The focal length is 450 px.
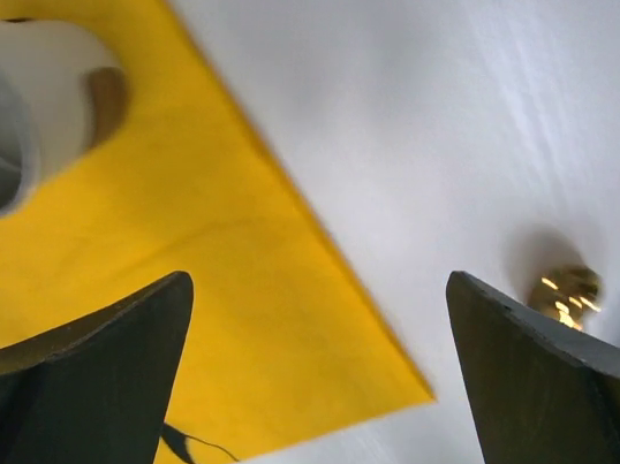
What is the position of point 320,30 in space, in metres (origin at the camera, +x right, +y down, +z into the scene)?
(0.005, -0.095, 0.210)

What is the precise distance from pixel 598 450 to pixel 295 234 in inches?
8.20

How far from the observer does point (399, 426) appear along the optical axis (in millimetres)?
337

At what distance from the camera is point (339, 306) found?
288mm

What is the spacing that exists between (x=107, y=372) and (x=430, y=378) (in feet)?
0.841

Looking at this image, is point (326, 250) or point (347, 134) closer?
point (347, 134)

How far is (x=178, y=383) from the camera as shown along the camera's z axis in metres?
0.350

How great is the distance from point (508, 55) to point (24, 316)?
0.355 metres

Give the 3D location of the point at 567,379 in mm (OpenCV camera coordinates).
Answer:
(44, 25, 76)

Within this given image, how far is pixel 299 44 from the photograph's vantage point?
0.215 metres

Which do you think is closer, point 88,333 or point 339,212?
point 88,333

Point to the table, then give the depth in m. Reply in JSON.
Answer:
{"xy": [422, 76], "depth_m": 0.212}

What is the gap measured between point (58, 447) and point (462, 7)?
0.211 meters

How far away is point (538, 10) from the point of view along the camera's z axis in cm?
19.0

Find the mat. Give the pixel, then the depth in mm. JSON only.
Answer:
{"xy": [214, 260], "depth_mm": 285}

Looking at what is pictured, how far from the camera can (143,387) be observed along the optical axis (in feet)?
0.368

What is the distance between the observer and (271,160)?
246 millimetres

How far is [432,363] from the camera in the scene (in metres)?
0.300

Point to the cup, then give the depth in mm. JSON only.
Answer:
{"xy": [20, 111], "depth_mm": 164}

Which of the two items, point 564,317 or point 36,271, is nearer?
point 564,317
